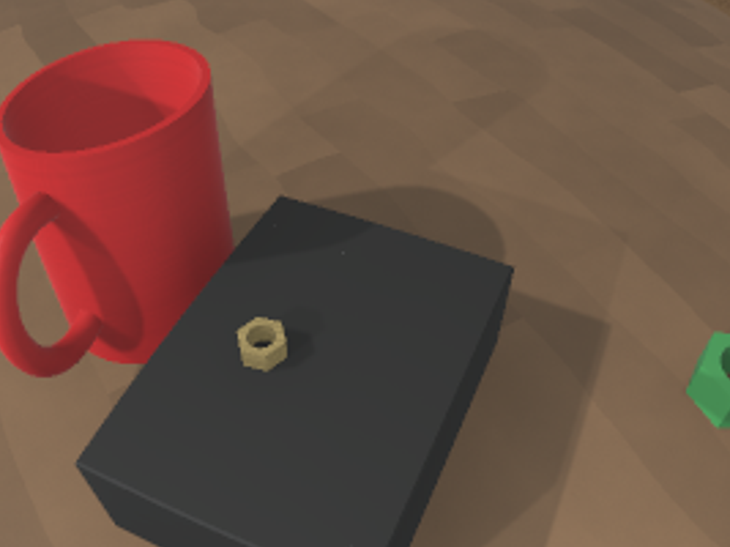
[request] Which is the more faraway one, the box located at 313,425 or the surface at 520,321?
[reply] surface at 520,321
[request] how far the mug located at 110,201 from the box located at 313,425
In cm, please. Number only.
[reply] 9
[request] Which has the larger distance to the camera, the surface at 408,501 or the mug located at 110,201?
[reply] mug located at 110,201
[request] Find the distance between the nut located at 261,335 and the camera. In cm, please. Number only.
[reply] 20
[request] Identify whichever of the surface at 231,523 and the surface at 660,387 lies farther from the camera.
[reply] surface at 660,387
[request] Hey, which is nearer the camera, the surface at 657,233 or the surface at 61,430?
[reply] surface at 61,430
[request] I need to know: is the surface at 272,20 over 100 centimeters from the camera? Reply YES or NO.
[reply] NO
